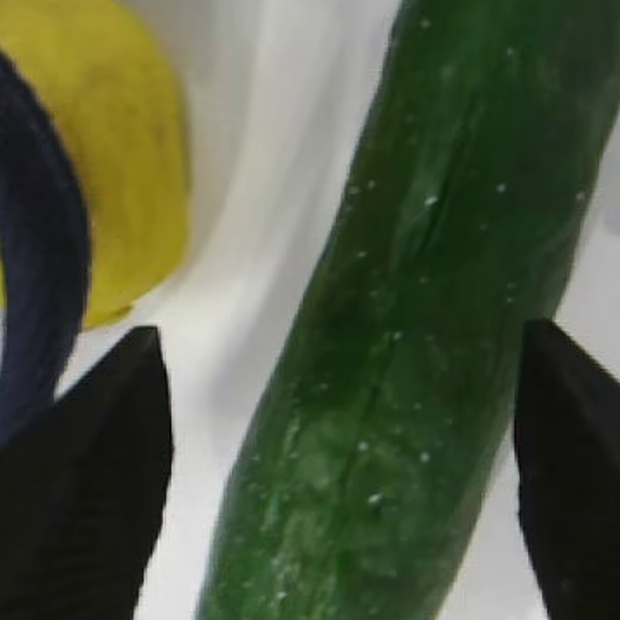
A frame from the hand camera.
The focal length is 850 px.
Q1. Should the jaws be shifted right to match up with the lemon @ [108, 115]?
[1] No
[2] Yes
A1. [1] No

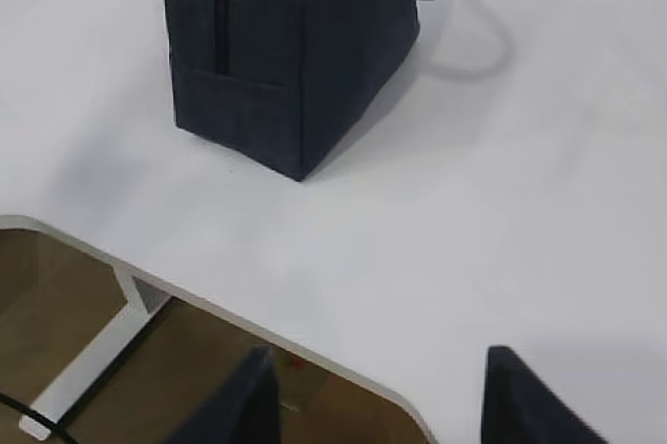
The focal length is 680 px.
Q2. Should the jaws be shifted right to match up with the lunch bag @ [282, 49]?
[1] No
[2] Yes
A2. [1] No

